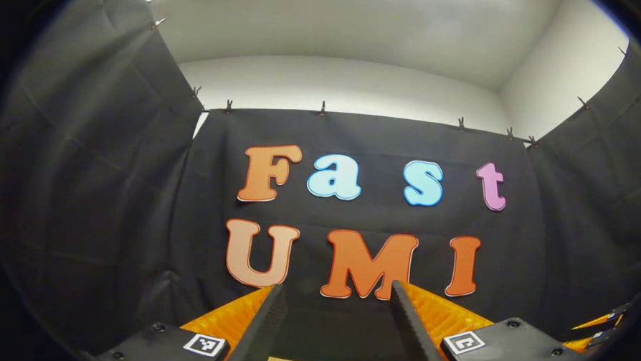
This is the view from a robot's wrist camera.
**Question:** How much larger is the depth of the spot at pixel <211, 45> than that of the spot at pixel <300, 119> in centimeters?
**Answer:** 90.5

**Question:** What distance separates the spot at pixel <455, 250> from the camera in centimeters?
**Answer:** 71.3

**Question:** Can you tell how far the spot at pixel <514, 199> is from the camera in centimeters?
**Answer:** 76.1

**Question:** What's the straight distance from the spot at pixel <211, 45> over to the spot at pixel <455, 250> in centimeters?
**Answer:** 297.9

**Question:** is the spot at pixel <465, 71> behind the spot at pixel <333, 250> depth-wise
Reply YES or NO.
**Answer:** YES

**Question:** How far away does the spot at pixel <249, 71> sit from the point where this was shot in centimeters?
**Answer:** 201.5

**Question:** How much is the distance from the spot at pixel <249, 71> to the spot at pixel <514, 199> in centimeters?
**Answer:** 247.1

